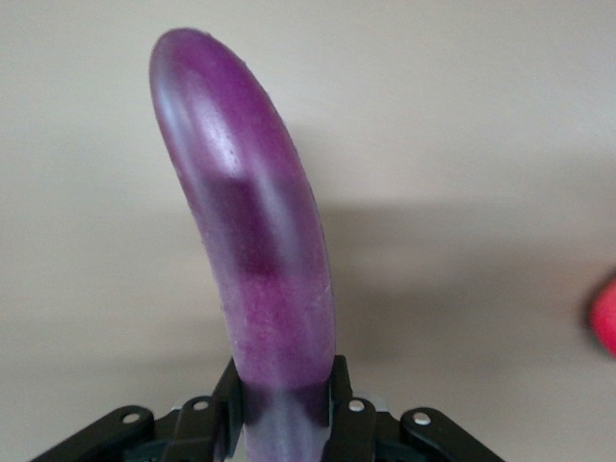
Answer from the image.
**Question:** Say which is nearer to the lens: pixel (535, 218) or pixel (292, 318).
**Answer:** Pixel (292, 318)

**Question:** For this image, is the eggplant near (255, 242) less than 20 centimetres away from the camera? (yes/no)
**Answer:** Yes

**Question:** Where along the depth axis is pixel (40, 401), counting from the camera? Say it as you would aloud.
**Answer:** Twenty-five centimetres

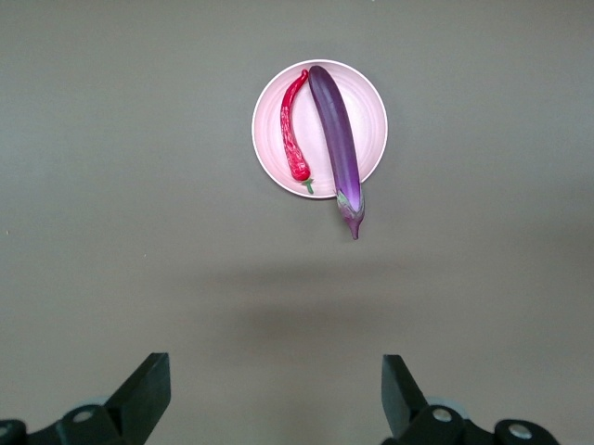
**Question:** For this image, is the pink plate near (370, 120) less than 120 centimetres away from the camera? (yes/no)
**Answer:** Yes

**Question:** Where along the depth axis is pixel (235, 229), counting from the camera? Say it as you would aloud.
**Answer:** Fifty-six centimetres

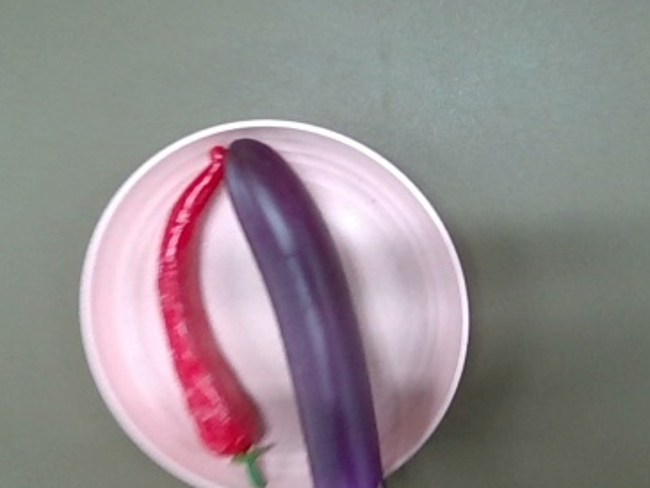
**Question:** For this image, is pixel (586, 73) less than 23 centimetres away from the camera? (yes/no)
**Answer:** No

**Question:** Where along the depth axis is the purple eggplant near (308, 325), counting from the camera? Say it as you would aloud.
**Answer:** Thirty-one centimetres

